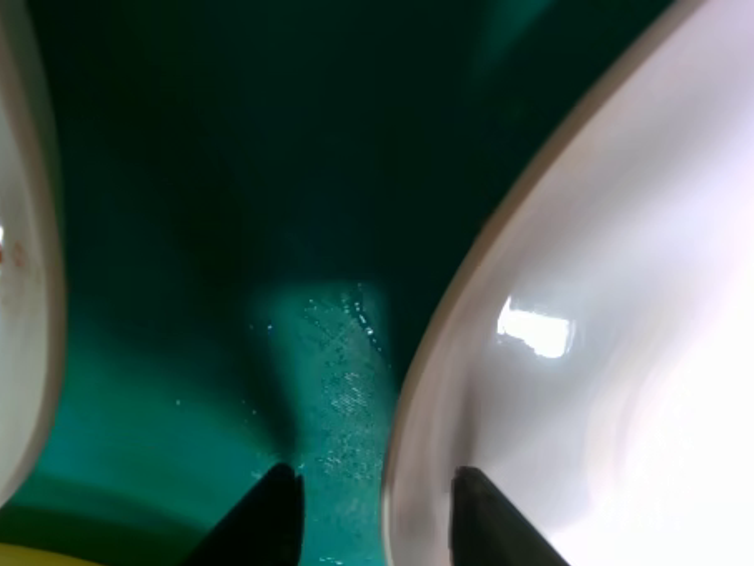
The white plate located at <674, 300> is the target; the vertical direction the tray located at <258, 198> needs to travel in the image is down.
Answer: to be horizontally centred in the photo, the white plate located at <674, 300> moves left.
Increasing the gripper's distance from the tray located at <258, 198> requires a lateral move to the right.
